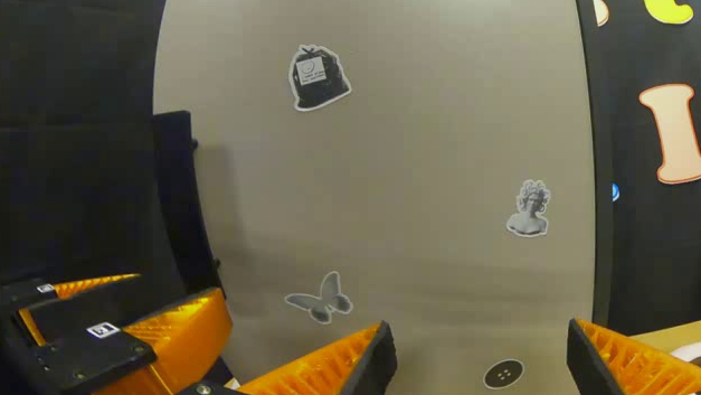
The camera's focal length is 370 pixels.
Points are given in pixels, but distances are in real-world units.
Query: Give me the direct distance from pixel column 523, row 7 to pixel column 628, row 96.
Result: 79.8 centimeters
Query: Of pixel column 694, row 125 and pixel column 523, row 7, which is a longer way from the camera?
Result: pixel column 694, row 125
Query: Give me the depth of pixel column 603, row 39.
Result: 74.2 centimeters
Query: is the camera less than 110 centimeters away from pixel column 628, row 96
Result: yes
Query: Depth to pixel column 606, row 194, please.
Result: 23.9 centimeters
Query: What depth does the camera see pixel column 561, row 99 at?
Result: 22.3 centimeters
